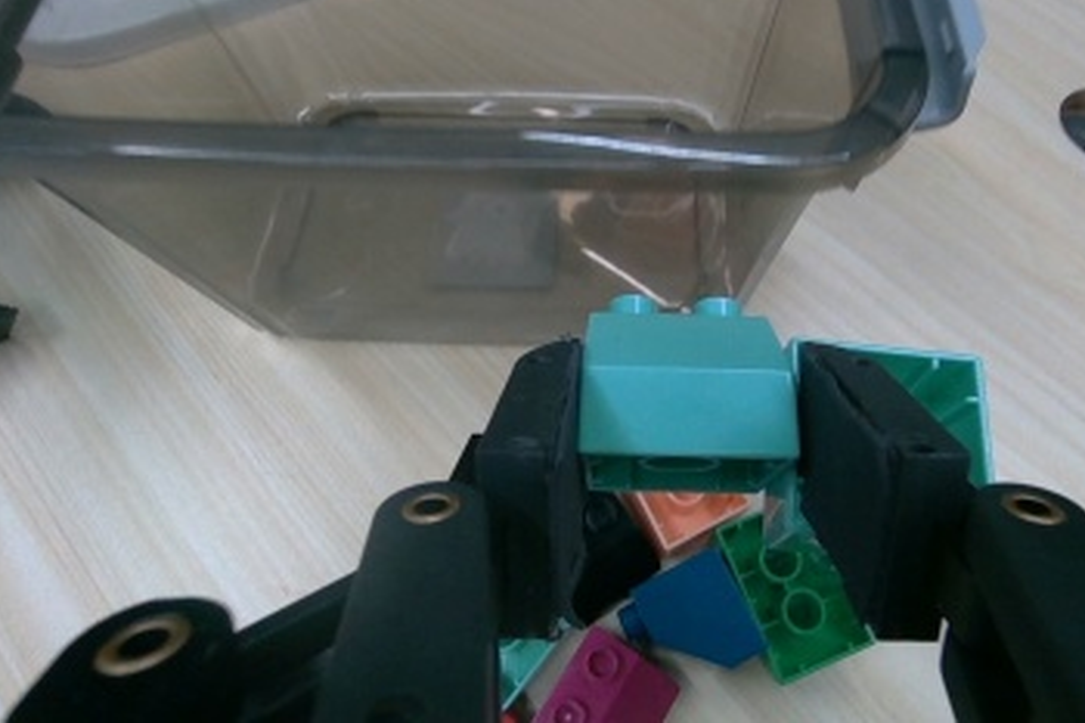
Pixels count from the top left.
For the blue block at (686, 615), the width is 0.030 metres.
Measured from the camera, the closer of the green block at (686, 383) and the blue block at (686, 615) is the green block.
